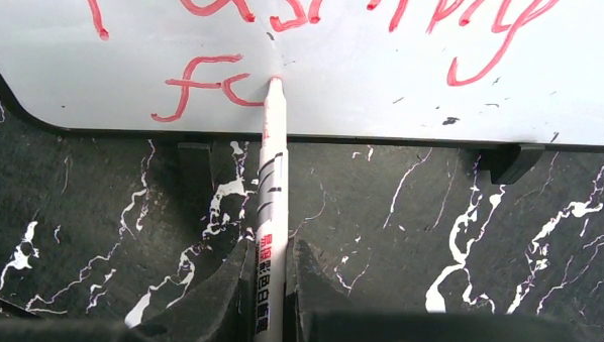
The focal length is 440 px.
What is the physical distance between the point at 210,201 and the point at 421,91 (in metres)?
0.116

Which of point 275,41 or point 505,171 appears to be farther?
point 505,171

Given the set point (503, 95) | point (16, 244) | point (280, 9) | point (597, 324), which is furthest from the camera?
point (597, 324)

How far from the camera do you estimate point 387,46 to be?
0.156 m

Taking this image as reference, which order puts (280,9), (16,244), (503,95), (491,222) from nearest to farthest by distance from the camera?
(280,9) → (503,95) → (16,244) → (491,222)

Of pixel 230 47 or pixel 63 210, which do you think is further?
pixel 63 210

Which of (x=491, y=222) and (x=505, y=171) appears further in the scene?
(x=491, y=222)

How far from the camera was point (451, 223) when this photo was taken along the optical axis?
248mm

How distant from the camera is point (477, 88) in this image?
0.584ft

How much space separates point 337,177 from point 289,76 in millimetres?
82

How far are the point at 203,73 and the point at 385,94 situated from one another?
71 millimetres

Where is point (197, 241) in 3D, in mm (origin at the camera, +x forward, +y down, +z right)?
(225, 37, -54)

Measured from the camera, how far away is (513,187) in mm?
251

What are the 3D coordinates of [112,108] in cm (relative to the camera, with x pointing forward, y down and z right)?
(17.4, -2.5, -7.5)

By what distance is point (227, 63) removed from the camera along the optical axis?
15.8 cm

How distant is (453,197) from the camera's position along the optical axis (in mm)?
246

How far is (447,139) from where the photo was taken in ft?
0.687

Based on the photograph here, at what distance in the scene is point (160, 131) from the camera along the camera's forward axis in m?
0.190

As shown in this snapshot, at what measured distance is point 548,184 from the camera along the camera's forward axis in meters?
0.255

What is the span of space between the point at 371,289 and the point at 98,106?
0.167m

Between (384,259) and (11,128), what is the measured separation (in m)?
0.200

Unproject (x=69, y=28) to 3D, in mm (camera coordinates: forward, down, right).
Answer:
(140, -45, -74)

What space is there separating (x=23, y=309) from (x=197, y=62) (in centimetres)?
16.2
